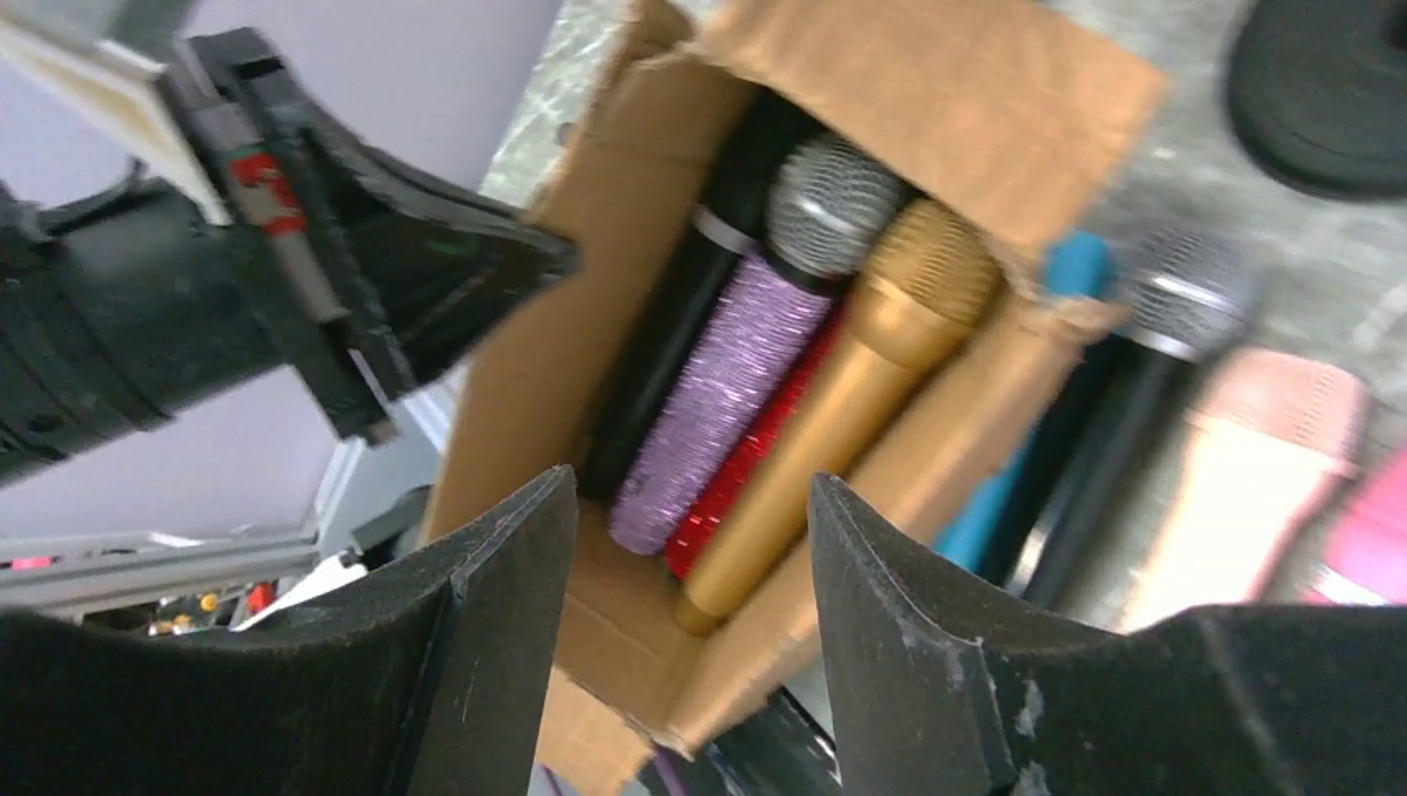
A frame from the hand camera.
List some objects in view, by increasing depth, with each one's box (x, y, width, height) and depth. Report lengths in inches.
- cardboard box: [426, 0, 737, 796]; 8.0 in
- gold microphone: [675, 199, 325, 436]; 10.0 in
- black microphone: [1005, 227, 259, 382]; 10.2 in
- black round base: [1224, 0, 183, 201]; 10.5 in
- purple glitter microphone: [611, 134, 297, 422]; 11.0 in
- blue microphone: [932, 231, 181, 339]; 11.4 in
- black microphone: [579, 90, 244, 411]; 12.4 in
- red glitter microphone: [664, 310, 179, 269]; 14.0 in

